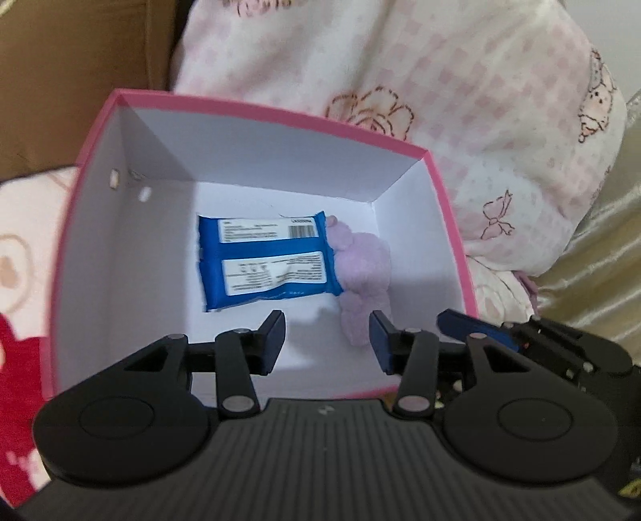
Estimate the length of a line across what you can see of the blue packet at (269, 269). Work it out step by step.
Actual size ≈ 6.9 cm
Opposite edges: (263, 219), (273, 299)
Apparent size = √((273 - 263)² + (299 - 219)²) = 81 px
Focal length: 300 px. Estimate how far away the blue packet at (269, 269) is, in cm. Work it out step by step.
Distance from the camera = focal length × actual size / apparent size = 300 × 6.9 / 81 = 25.6 cm
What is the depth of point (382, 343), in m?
0.11
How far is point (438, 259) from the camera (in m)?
0.25
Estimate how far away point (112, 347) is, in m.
0.18
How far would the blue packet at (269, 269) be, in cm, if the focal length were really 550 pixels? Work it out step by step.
Distance from the camera = focal length × actual size / apparent size = 550 × 6.9 / 81 = 46.9 cm
